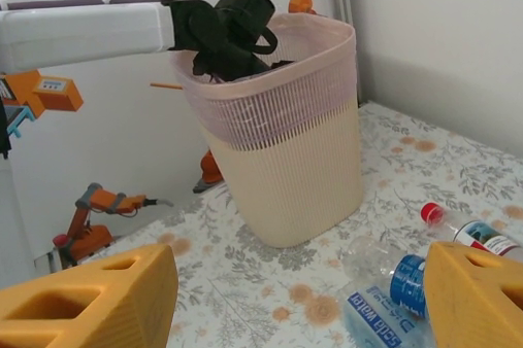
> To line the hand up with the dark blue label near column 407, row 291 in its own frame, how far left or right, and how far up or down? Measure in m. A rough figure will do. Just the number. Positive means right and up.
0.13, -0.33
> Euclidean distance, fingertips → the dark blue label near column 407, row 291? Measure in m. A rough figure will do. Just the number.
0.44
